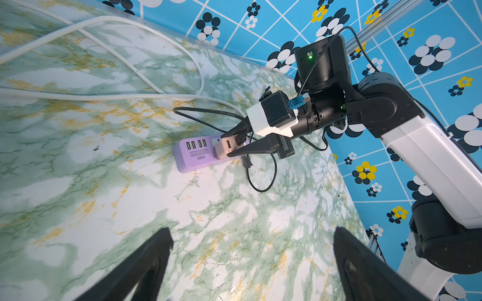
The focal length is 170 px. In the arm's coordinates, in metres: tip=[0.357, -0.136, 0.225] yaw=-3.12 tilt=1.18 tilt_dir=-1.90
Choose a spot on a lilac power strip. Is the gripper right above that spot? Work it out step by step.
Lilac power strip: pixel (195, 154)
Spot straight below the gripper: (149, 250)
Offset right in the picture ≈ 0.025 m
Offset up in the picture ≈ 0.133 m
Picture right, in the arm's axes = (cos(yaw), sin(yaw)) = (cos(-3.12), sin(-3.12)) = (-1.000, -0.022)
Picture up, in the arm's axes = (-sin(yaw), cos(yaw)) = (0.022, -1.000)
Move = offset right × picture right + offset up × picture up = 0.025 × (-1.000, -0.022) + 0.133 × (0.022, -1.000) = (-0.022, -0.134) m
Target = tip + move = (0.357, -0.136) + (-0.022, -0.134) = (0.335, -0.270) m
Distance to move = √((-0.022)² + (-0.134)²) = 0.136 m
Lined up (within 0.02 m)? 0.136 ≥ 0.02, so no
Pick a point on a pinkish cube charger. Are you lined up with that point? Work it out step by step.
Pinkish cube charger: pixel (224, 147)
Spot straight below the gripper: (149, 250)
Offset right in the picture ≈ 0.053 m
Offset up in the picture ≈ 0.136 m
Picture right, in the arm's axes = (cos(yaw), sin(yaw)) = (cos(-3.12), sin(-3.12)) = (-1.000, -0.022)
Picture up, in the arm's axes = (-sin(yaw), cos(yaw)) = (0.022, -1.000)
Move = offset right × picture right + offset up × picture up = 0.053 × (-1.000, -0.022) + 0.136 × (0.022, -1.000) = (-0.050, -0.137) m
Target = tip + move = (0.357, -0.136) + (-0.050, -0.137) = (0.307, -0.273) m
Distance to move = √((-0.050)² + (-0.137)²) = 0.146 m
Lined up (within 0.02 m)? 0.146 ≥ 0.02, so no
